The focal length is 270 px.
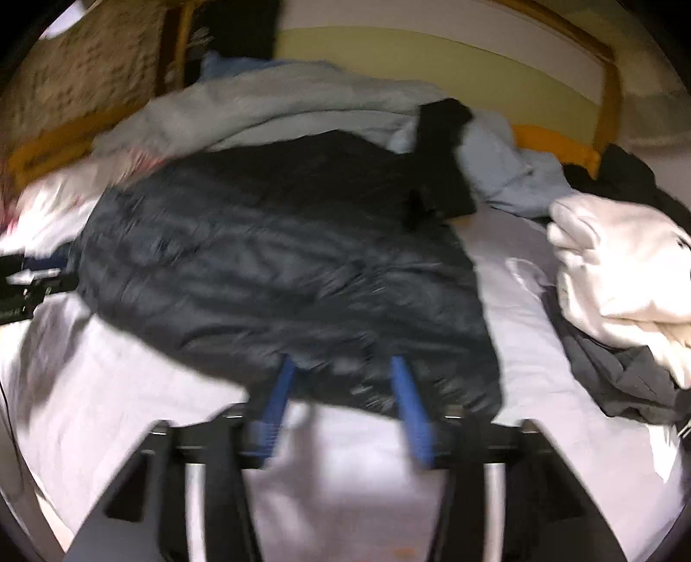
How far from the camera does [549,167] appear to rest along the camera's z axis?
1.773ft

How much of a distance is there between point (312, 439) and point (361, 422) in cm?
3.1

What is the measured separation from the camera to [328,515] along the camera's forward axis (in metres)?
0.10

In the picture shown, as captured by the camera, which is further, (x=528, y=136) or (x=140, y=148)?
(x=528, y=136)

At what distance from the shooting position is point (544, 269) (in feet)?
1.07

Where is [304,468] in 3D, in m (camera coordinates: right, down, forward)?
(-0.022, 0.097, 0.122)

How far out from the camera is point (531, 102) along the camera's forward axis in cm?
66.8

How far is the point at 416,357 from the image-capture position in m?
0.17

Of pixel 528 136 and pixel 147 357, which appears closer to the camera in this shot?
pixel 147 357

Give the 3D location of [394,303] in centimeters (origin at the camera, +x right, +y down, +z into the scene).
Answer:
(4.0, 1.0, 21.3)

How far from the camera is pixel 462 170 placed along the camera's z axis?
552 millimetres

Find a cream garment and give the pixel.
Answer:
(621, 268)

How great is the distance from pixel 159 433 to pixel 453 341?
0.618 ft

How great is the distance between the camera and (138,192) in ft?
1.06

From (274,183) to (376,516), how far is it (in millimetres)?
424

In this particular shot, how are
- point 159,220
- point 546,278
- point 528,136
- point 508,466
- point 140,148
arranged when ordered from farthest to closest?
point 528,136 → point 140,148 → point 546,278 → point 159,220 → point 508,466

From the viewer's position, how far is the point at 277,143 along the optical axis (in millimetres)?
444

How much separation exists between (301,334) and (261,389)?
0.09 m
